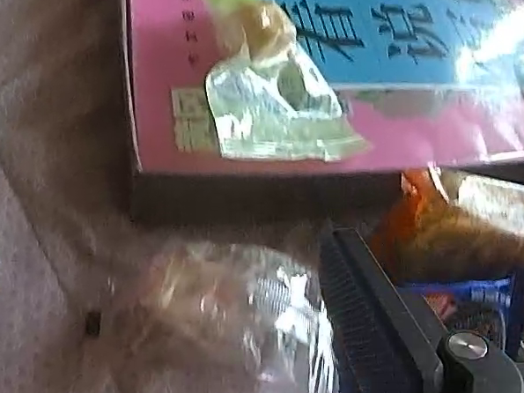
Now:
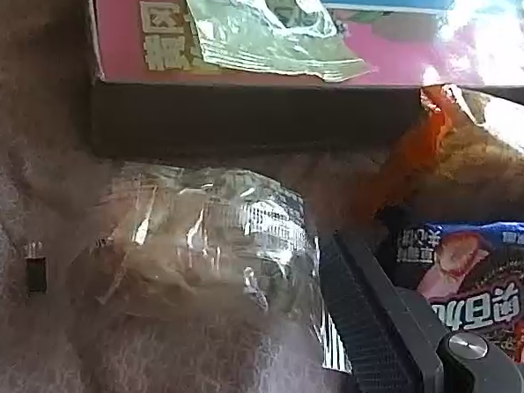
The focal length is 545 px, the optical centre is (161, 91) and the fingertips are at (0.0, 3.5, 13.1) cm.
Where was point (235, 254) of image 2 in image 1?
[238, 318]
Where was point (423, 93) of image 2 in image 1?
[403, 177]
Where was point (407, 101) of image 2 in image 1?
[392, 181]
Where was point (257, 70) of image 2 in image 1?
[267, 158]
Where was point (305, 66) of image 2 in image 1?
[309, 149]
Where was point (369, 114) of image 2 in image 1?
[363, 187]
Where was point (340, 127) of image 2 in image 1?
[338, 198]
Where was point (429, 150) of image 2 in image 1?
[409, 222]
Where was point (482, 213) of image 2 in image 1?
[457, 273]
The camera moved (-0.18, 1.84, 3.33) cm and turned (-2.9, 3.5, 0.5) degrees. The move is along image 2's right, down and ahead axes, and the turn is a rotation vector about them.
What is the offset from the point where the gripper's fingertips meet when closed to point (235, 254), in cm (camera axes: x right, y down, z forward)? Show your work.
Match in image 1: (238, 318)
Lens distortion: too large to triangulate
Estimated depth ≈ 10.4 cm
Right of the camera = (x − centre x) × depth / focal length = (235 − 161) × 10.4 / 545 = 1.4 cm
Down from the camera = (y − centre y) × depth / focal length = (254 − 91) × 10.4 / 545 = 3.1 cm
From the fingertips = (right, down, depth) − fingertips = (1.4, 3.1, 10.4) − (0.0, 3.5, 13.1) = (1.4, -0.4, -2.7) cm
Between the fingers? maybe
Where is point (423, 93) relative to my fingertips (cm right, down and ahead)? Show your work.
Match in image 1: (403, 177)
Lens distortion: large, but it has little effect on this depth
Without the rotation = (403, 177) rotated by (2.9, -3.5, -0.5) degrees = (363, 145)
Parallax in x = 363 − 423 = -60 px
Pixels from centre = 363 − 161 = 202 px
Depth = (focal length × move right − pixels from centre × move ahead) / parallax = (545 × (-0.18) − 202 × 3.33) / (-60) = (-98.1 − 672.66) / (-60) = -770.76 / (-60) = 12.8 cm
Right of the camera ≈ 6.7 cm
Down from the camera ≈ 0.1 cm
From the fingertips = (right, down, depth) − fingertips = (6.7, 0.1, 12.8) − (0.0, 3.5, 13.1) = (6.7, -3.4, -0.3) cm
Between the fingers? no
